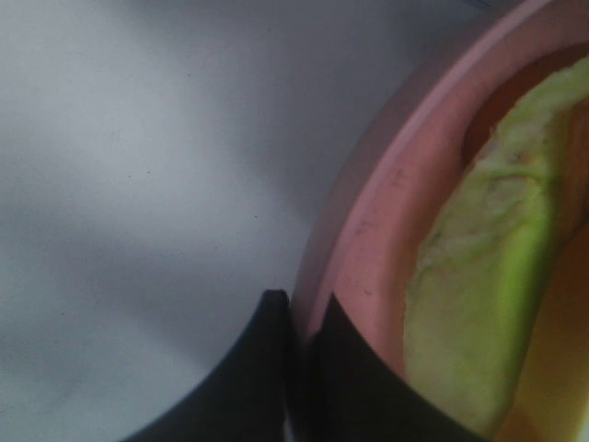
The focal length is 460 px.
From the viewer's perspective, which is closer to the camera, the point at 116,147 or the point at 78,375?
the point at 116,147

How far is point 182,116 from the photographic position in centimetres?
23.1

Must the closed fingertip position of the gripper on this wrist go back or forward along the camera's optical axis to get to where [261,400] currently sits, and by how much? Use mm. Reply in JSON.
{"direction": "back", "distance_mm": 50}

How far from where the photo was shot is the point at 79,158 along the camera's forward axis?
216mm

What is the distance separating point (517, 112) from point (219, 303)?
20.3 cm

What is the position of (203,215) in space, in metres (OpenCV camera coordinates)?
(-0.050, 0.006, 0.252)

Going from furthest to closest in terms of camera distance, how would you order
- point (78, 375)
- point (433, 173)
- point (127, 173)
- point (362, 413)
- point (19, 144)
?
1. point (78, 375)
2. point (127, 173)
3. point (19, 144)
4. point (433, 173)
5. point (362, 413)

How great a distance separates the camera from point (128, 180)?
229 mm

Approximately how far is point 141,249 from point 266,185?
76 millimetres

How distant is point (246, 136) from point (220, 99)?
2.4cm

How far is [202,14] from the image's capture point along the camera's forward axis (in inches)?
8.66

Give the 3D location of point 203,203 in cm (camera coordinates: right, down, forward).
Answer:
(-4.9, 0.0, 25.0)

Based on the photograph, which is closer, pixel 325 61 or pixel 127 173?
pixel 127 173

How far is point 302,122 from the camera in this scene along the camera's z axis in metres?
0.260

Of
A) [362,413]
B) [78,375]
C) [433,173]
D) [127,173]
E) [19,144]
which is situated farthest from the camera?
[78,375]

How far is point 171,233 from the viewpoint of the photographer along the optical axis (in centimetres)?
24.7

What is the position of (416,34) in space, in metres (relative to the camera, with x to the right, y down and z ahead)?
(0.072, -0.100, 0.275)

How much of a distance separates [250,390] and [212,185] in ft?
0.604

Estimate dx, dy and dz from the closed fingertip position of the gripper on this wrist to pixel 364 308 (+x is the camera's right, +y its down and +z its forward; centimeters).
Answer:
(1.9, -0.2, 0.7)

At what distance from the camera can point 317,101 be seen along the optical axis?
0.854 ft

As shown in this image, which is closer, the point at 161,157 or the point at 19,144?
the point at 19,144

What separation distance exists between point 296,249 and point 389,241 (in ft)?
0.537

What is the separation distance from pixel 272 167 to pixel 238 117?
3.5 cm

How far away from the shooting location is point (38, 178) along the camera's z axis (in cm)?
21.1

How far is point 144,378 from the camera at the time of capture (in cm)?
26.7

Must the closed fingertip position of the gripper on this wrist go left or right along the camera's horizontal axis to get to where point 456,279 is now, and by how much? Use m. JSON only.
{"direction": "right", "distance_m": 0.046}

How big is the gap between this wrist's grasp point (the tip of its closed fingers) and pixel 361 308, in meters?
0.020
